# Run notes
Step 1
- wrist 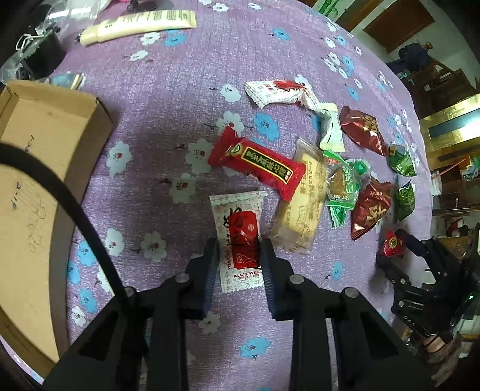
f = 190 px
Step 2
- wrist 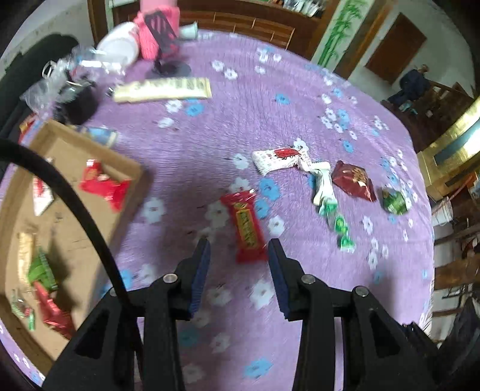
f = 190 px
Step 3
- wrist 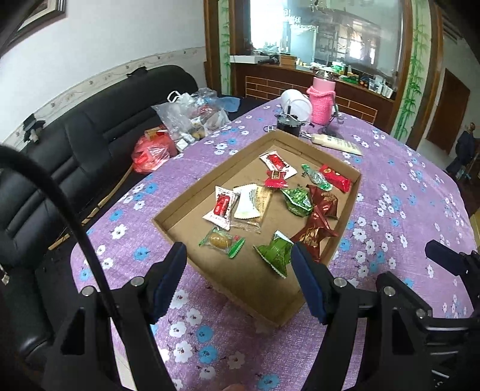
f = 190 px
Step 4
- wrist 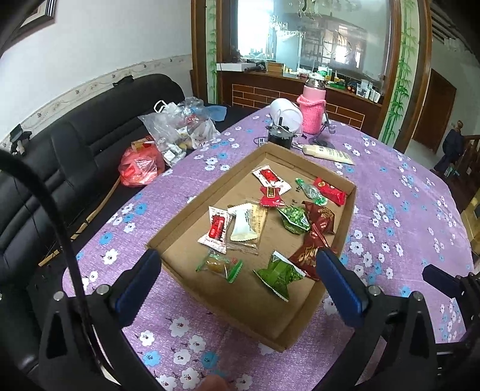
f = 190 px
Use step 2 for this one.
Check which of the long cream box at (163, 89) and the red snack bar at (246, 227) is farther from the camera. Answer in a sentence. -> The more distant is the long cream box.
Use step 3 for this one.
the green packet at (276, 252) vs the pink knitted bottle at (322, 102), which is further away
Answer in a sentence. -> The more distant is the pink knitted bottle.
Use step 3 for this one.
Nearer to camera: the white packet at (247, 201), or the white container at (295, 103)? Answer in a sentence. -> The closer one is the white packet.
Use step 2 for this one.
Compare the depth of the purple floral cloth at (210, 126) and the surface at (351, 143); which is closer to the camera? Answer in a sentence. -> The closer one is the purple floral cloth at (210, 126).
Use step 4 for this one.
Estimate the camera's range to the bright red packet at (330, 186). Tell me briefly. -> Looks like 30.4 centimeters.
